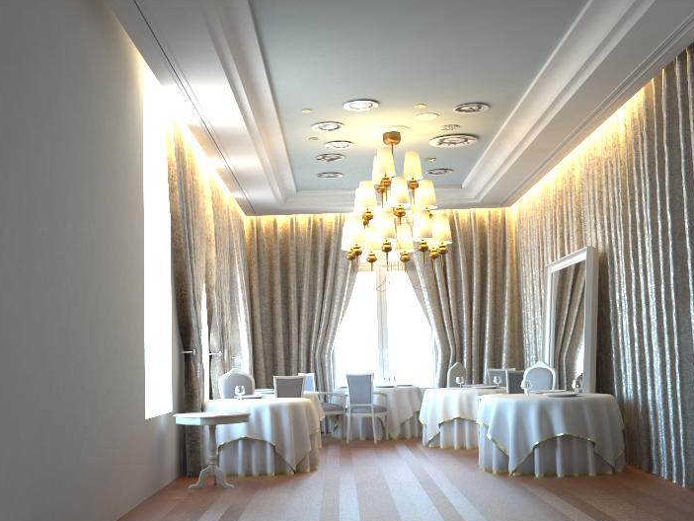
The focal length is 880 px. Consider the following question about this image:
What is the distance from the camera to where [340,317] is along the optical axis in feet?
53.0

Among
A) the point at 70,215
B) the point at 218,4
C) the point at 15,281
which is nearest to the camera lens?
the point at 15,281

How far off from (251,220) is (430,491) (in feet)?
29.1

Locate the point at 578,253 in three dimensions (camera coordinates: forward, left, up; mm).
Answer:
(11507, -2962, 94)

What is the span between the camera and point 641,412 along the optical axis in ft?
32.6

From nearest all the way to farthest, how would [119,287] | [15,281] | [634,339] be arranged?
[15,281]
[119,287]
[634,339]

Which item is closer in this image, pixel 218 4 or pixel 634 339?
pixel 218 4

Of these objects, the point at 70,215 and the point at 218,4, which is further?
the point at 218,4

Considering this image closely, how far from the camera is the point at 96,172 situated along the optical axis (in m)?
6.93

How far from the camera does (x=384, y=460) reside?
37.3 ft

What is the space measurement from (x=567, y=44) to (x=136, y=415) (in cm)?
543

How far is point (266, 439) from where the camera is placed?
10.1 m

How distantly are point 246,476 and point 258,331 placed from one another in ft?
20.7

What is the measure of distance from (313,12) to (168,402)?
4.66m

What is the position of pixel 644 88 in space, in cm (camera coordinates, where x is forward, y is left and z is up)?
(969, -319, 185)

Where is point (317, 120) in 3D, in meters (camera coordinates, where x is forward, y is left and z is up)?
(11.09, 0.38, 1.77)

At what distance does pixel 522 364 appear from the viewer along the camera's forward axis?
16419 mm

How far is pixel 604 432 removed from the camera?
9.75 m

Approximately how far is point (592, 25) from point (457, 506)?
4481 millimetres

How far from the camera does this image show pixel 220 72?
832 cm

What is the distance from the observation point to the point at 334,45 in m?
8.49

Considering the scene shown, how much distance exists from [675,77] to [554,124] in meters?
2.00

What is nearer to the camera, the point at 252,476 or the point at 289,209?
the point at 252,476
